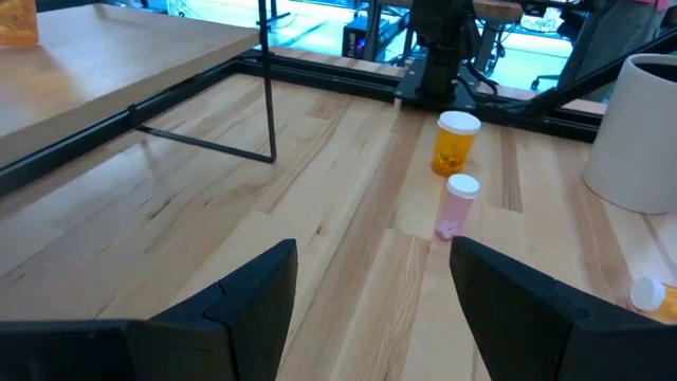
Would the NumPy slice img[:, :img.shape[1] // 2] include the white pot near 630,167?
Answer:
no
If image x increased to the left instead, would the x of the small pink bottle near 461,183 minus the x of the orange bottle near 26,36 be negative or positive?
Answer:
negative
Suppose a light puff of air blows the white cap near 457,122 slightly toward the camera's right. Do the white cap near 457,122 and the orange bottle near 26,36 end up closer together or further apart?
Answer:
further apart
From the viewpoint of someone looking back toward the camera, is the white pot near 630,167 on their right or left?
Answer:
left
